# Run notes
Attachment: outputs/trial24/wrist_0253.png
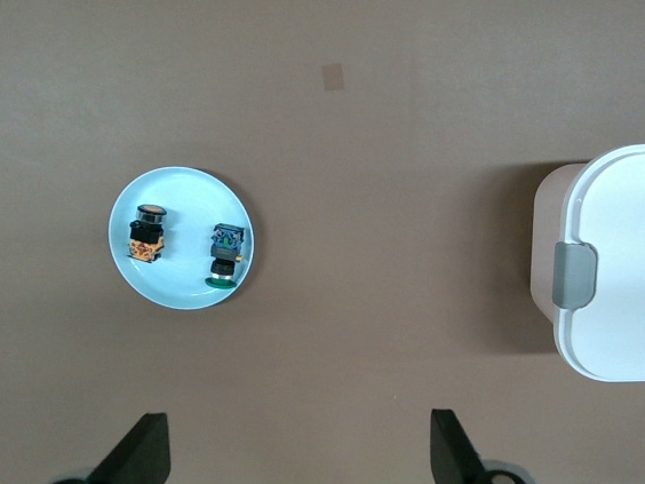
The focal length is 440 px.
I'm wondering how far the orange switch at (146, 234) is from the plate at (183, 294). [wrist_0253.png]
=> 9.5 centimeters
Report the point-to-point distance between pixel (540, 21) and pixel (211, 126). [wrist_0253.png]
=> 40.9 centimeters
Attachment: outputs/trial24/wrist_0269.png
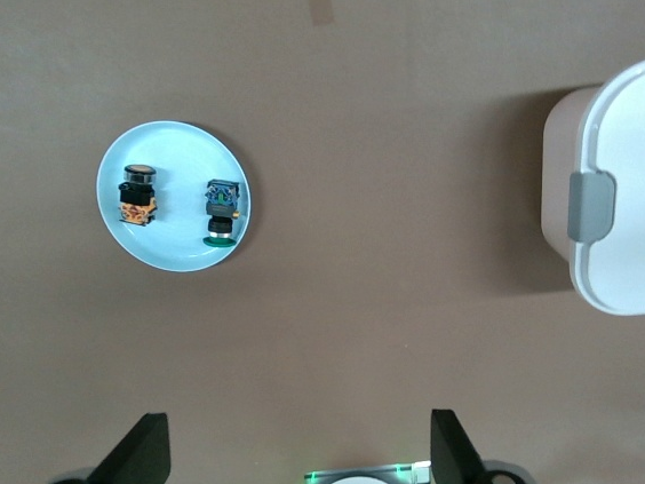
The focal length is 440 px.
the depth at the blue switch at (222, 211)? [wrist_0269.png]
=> 52.8 centimeters
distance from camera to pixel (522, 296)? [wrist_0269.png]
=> 59.0 centimeters
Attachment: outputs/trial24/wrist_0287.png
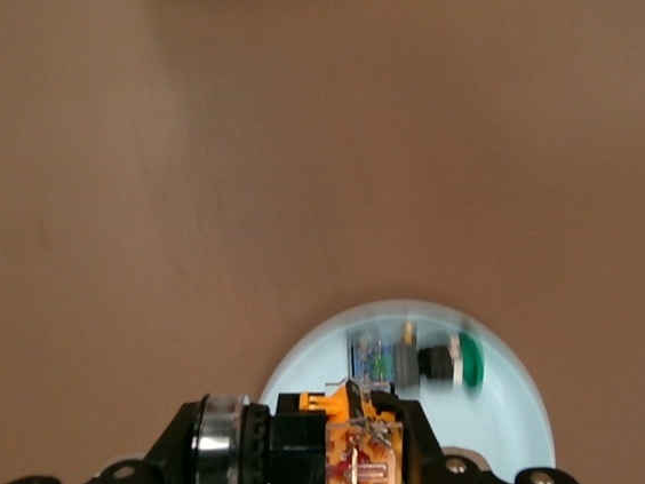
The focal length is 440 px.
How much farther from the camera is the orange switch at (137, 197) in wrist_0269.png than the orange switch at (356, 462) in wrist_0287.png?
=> 39.2 centimeters
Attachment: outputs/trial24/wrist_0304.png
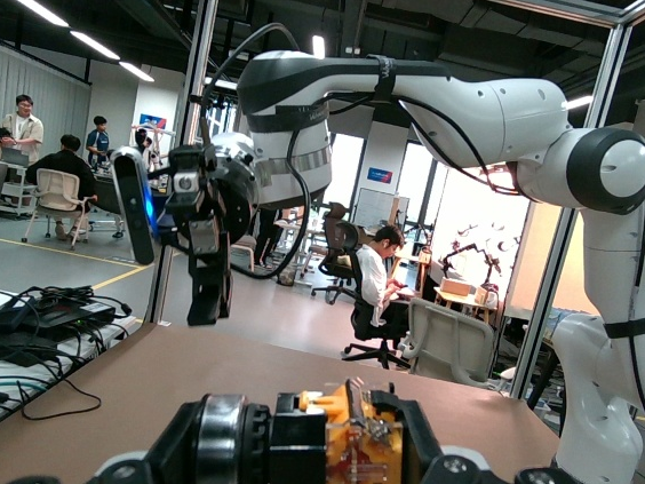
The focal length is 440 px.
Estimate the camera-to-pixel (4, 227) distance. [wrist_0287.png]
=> 28.4 centimeters
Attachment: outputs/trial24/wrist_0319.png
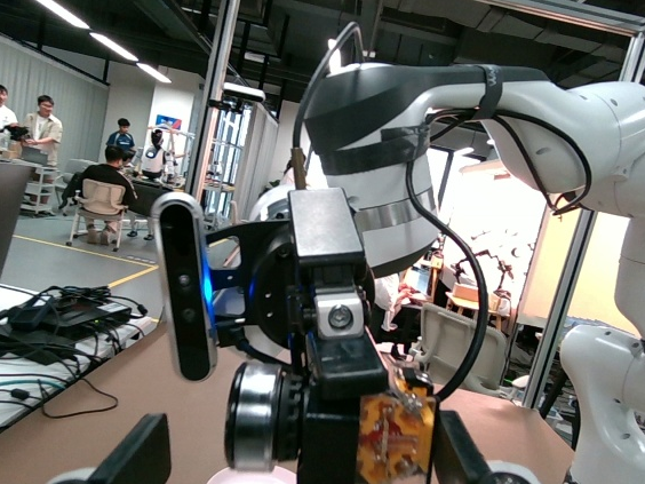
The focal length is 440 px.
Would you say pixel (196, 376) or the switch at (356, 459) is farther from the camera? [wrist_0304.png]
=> pixel (196, 376)
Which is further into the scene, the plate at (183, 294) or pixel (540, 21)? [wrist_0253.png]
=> the plate at (183, 294)
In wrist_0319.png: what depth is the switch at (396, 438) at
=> 14.3 centimeters
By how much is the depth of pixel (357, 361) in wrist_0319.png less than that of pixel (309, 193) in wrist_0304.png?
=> 35.7 centimeters
